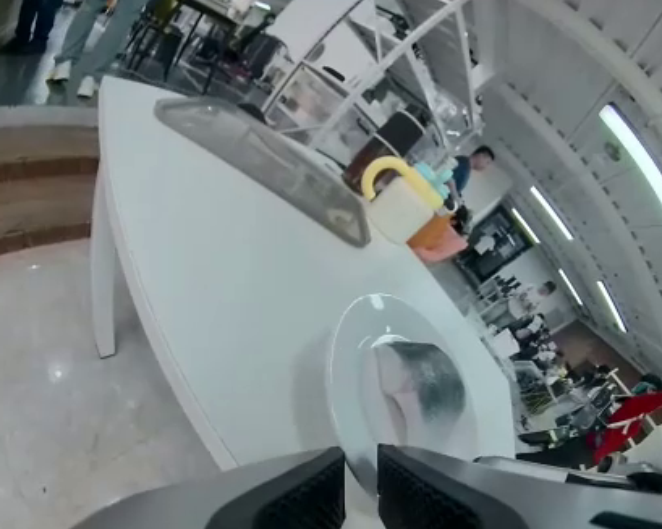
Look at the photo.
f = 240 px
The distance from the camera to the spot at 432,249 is 71.0 in.
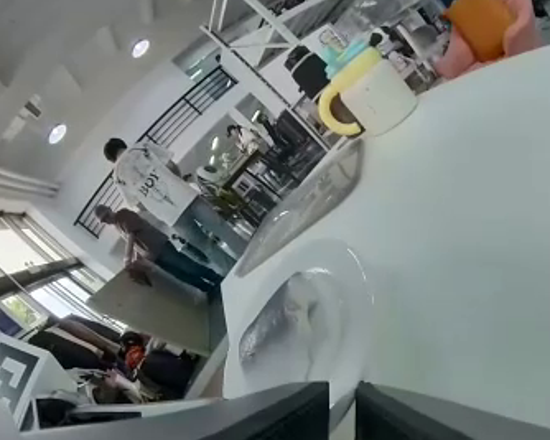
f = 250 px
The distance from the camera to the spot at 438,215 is 7.0 in.
